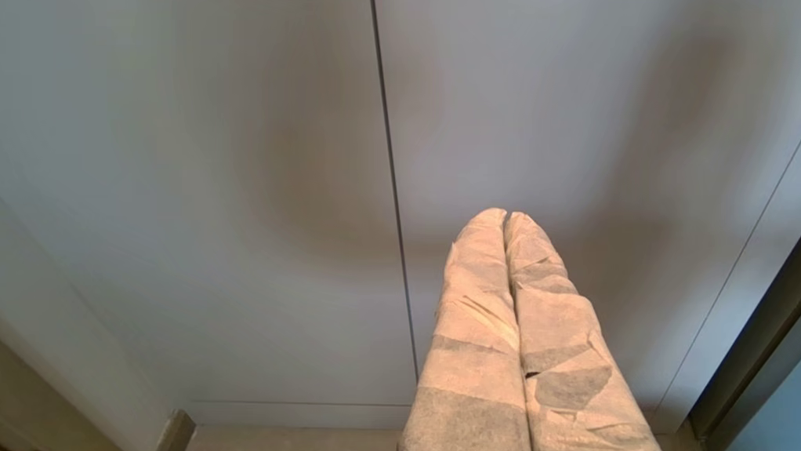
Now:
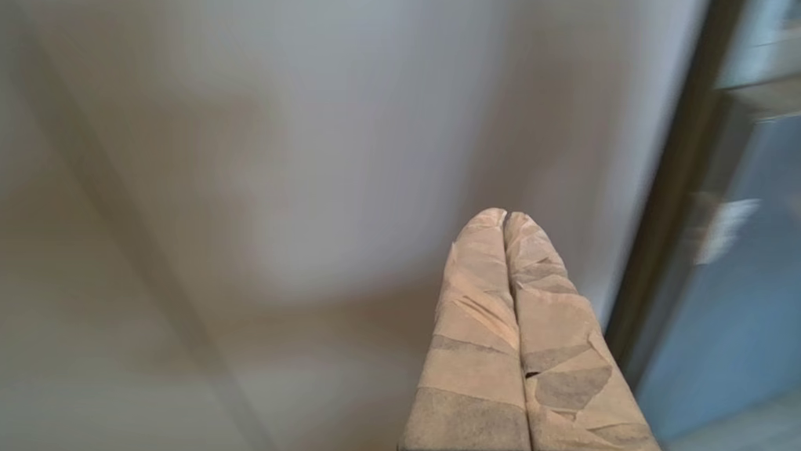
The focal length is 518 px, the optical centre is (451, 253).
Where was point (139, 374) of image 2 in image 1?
[352, 243]
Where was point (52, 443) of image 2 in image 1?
[277, 281]
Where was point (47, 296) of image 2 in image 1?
[318, 159]
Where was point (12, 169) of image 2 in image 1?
[335, 53]
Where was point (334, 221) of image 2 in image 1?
[540, 149]
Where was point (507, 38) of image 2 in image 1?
[743, 9]
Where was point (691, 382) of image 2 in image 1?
out of view
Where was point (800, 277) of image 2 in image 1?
out of view
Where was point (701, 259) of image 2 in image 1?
out of view
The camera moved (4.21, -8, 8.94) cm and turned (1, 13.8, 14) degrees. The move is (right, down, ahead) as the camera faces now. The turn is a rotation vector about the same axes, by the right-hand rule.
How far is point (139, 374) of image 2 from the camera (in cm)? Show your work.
Same point in image 1: (352, 243)
Lens distortion: small
Without the rotation = (352, 243) rotated by (-1, -13.8, -14) degrees = (217, 294)
Disparity in y = 294 - 374 = -80 px
Pixels from centre = 294 - 253 = 41 px
Depth = (focal length · move down - pixels from centre · move ahead) / disparity = (518 · (-8) - 41 · 8.94) / (-80) = (-4144 - 366.54) / (-80) = -4510.54 / (-80) = 56.4 cm
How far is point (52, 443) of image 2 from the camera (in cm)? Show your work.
Same point in image 1: (277, 281)
Lens distortion: small
Without the rotation = (277, 281) rotated by (-1, -13.8, -14) degrees = (139, 357)
Disparity in x = 139 - 52 = 87 px
Pixels from centre = 139 - 451 = -312 px
Depth = (focal length · move right - pixels from centre · move ahead) / disparity = (518 · 4.21 - (-312) · 8.94) / 87 = (2180.78 - (-2789.28)) / 87 = 4970.06 / 87 = 57.1 cm
